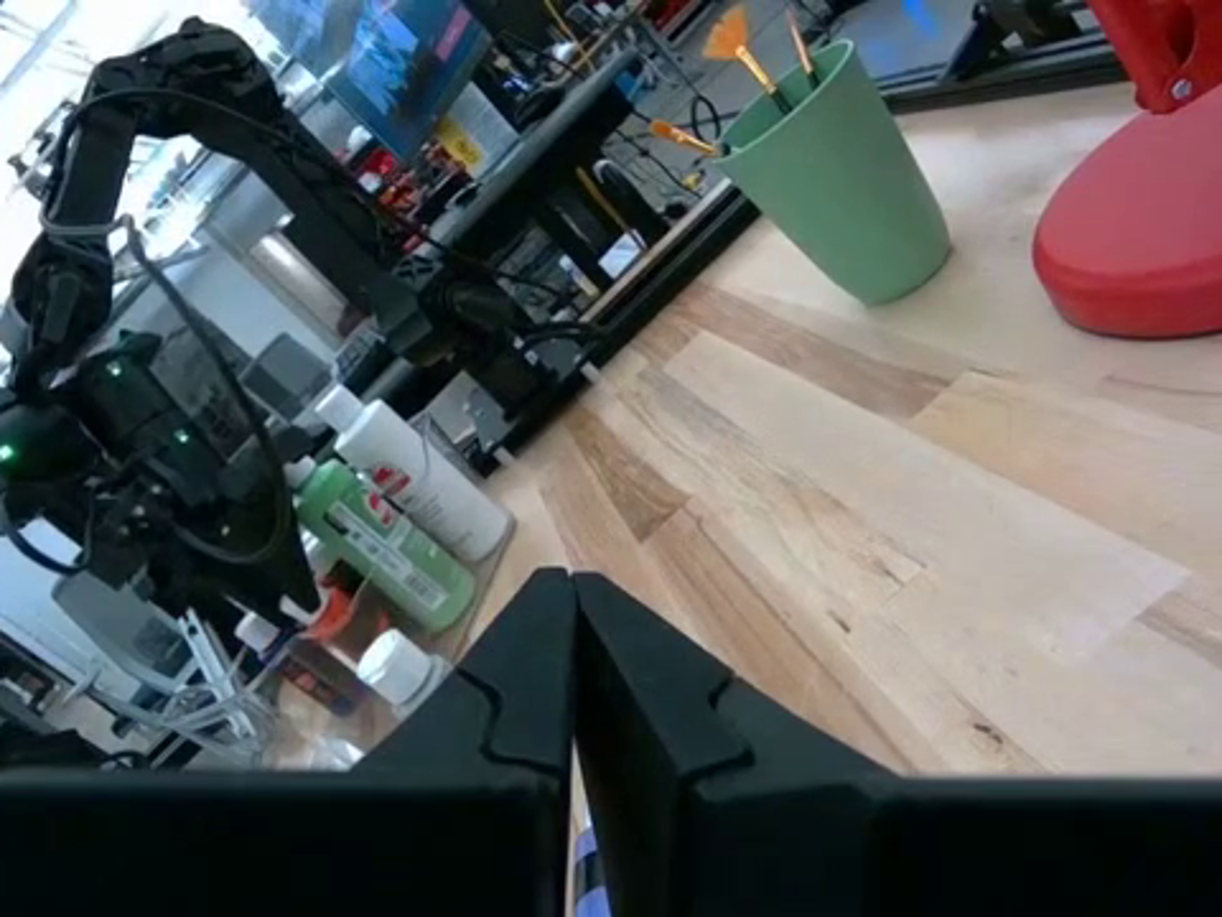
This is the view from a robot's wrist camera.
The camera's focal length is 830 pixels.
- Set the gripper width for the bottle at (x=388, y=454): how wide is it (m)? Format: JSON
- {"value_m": 0.049}
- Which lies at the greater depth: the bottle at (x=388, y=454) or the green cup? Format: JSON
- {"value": "bottle"}
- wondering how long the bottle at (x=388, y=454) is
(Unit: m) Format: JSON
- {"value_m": 0.170}
